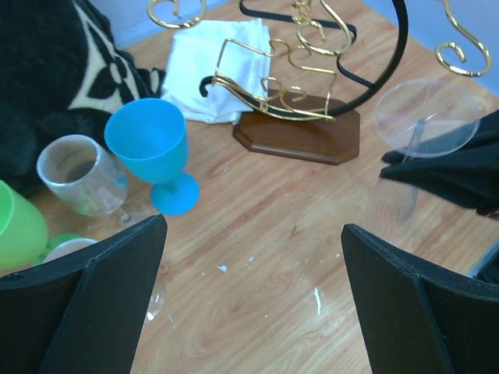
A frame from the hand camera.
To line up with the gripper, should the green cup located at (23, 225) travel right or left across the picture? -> Right.
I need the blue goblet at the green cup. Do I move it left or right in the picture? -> Left.
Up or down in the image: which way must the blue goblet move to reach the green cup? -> Down.
